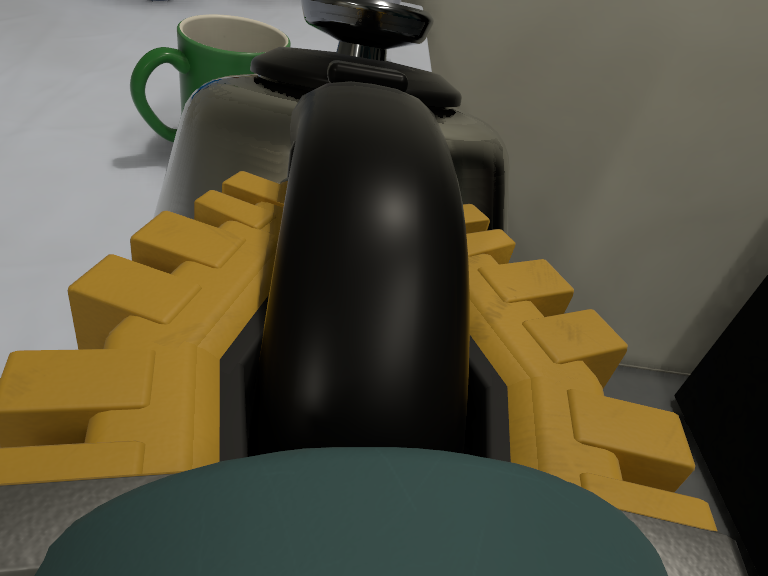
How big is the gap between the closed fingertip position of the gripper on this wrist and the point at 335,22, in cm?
6.9

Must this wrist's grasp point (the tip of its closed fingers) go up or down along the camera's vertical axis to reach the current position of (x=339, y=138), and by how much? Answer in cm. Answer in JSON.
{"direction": "up", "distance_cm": 2.1}

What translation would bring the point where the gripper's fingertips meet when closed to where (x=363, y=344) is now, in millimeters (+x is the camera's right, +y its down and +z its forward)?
(5, 9, -43)

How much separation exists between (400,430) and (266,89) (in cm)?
9.7

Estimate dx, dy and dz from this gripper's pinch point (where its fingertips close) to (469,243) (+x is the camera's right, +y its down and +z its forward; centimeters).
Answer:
(2.2, -0.6, -1.4)

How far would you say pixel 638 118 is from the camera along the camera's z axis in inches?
43.44

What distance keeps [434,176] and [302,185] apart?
0.77 inches

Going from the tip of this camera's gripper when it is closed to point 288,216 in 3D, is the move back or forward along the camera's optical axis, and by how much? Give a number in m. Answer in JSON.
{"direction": "back", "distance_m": 0.035}

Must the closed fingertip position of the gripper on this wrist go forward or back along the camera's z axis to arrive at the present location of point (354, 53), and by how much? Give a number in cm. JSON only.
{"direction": "forward", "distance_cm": 3.6}

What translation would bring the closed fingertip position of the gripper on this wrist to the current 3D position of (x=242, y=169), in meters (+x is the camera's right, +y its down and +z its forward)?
(-0.024, -0.025, 0.013)

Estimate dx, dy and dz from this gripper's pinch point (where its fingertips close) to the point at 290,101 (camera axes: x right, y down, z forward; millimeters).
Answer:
(-14, -40, 15)

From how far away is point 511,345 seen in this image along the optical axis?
3.40 inches

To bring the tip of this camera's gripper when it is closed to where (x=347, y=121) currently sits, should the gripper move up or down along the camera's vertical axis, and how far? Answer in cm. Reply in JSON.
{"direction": "up", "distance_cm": 2.5}

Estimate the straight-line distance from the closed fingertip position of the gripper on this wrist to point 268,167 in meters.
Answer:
0.032

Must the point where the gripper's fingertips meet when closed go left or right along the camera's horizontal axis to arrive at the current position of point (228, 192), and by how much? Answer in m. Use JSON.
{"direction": "left", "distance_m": 0.021}

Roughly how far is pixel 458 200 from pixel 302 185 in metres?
0.023

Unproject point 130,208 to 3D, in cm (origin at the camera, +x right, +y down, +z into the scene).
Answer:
(-17.4, -5.4, 40.4)

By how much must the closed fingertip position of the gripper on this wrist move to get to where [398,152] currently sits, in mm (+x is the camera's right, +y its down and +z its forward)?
(9, -19, -29)

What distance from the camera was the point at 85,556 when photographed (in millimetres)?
45

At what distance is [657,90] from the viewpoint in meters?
1.069
